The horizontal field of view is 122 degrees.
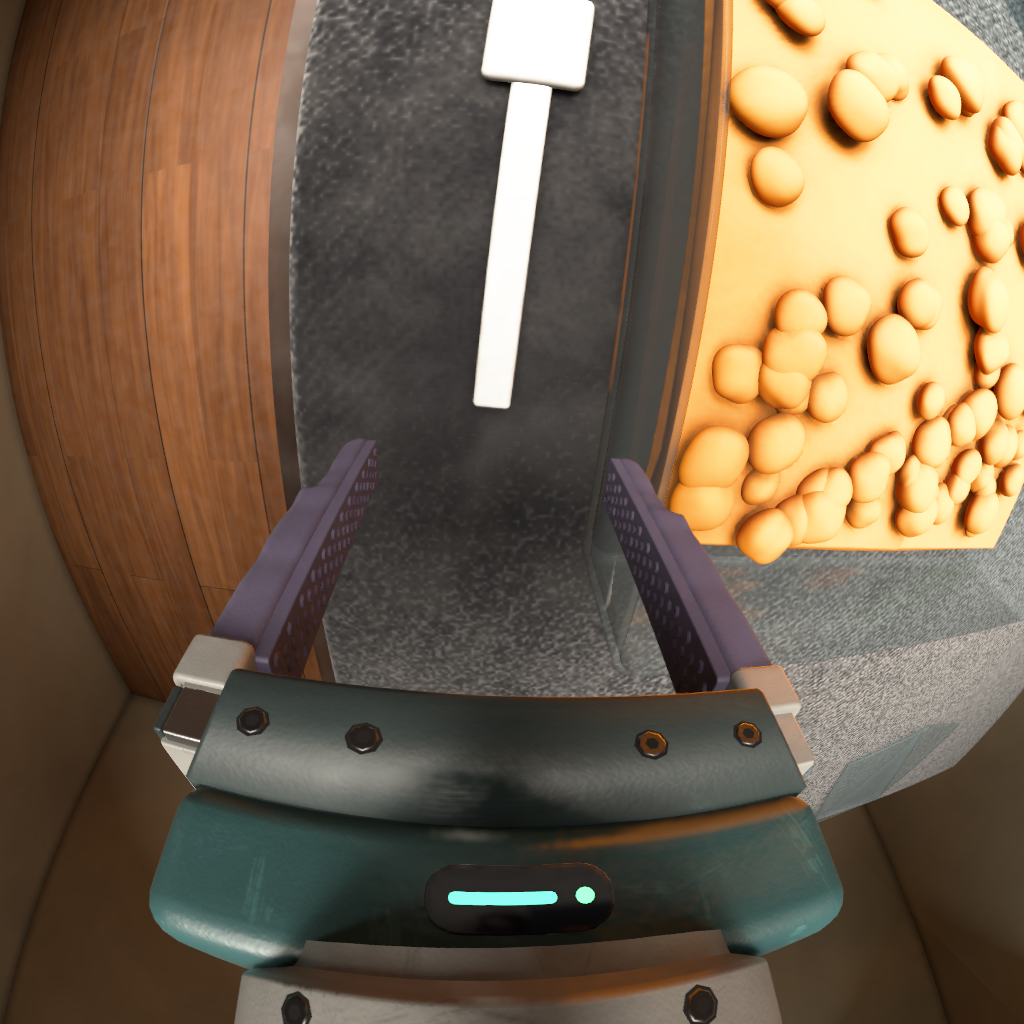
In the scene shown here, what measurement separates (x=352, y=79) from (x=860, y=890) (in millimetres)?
2212

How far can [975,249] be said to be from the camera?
0.494 feet

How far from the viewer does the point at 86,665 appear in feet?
3.99

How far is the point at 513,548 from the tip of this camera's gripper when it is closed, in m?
0.11

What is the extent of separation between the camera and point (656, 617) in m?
0.11

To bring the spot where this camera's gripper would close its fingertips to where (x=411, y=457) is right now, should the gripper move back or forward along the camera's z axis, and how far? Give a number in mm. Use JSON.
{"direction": "forward", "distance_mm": 76}

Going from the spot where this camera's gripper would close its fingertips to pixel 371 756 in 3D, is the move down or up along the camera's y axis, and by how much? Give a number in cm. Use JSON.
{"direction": "down", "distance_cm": 4.4}

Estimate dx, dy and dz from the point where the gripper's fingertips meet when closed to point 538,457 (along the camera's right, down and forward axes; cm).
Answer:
(2.0, -1.3, 7.9)

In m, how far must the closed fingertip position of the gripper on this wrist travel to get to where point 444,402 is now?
0.08

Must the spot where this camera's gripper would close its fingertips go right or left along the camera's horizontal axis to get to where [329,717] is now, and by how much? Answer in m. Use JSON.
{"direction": "left", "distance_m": 0.017}

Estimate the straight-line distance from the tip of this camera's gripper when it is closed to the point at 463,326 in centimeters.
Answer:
8.5

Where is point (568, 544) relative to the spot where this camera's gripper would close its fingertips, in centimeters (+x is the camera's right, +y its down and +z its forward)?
(3.9, 3.3, 10.7)

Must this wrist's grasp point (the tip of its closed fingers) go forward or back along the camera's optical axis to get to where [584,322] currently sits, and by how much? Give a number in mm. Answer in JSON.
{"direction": "forward", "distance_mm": 44}

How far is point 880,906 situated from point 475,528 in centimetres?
204.8

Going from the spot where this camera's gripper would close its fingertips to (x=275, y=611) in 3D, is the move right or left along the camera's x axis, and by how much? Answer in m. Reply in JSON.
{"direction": "left", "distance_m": 0.039}

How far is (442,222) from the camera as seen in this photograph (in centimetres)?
18.6

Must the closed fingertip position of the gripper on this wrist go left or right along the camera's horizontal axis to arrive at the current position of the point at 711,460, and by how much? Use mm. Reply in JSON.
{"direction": "right", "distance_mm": 93}

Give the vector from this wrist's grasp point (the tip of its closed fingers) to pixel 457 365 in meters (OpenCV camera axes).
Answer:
(-0.019, -0.055, 0.053)

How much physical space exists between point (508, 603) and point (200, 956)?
156.9 centimetres

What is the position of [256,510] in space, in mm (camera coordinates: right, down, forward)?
(-630, -4, 1077)
